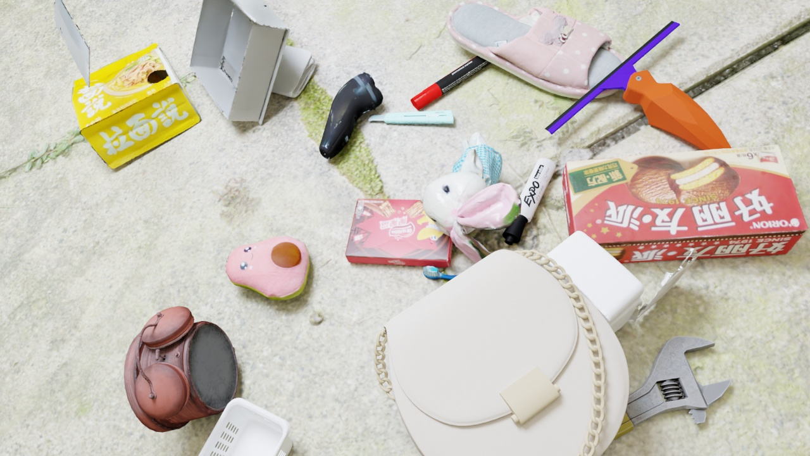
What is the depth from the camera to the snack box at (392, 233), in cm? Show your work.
Edges: (348, 239), (452, 244)
Physical span across the view ~ 13.5 cm
Span in the image = sqrt((452 - 348)**2 + (244 - 239)**2) = 104 px
Focal length ~ 580 px
Depth = focal length * physical span / span in the image = 580 * 13.5 / 104 = 75.3 cm
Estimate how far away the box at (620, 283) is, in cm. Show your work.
Edges: (609, 323), (693, 250)
Physical span across the view ~ 11.8 cm
Span in the image = sqrt((693 - 609)**2 + (323 - 250)**2) = 111 px
Depth = focal length * physical span / span in the image = 580 * 11.8 / 111 = 61.7 cm
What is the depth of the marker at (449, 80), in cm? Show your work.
Edges: (413, 105), (484, 59)
Physical span across the view ~ 12.5 cm
Span in the image = sqrt((484 - 413)**2 + (105 - 59)**2) = 85 px
Depth = focal length * physical span / span in the image = 580 * 12.5 / 85 = 85.3 cm
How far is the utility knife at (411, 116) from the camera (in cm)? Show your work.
Edges: (369, 117), (454, 117)
Physical span across the view ~ 12.3 cm
Span in the image = 454 - 369 = 85 px
Depth = focal length * physical span / span in the image = 580 * 12.3 / 85 = 83.9 cm
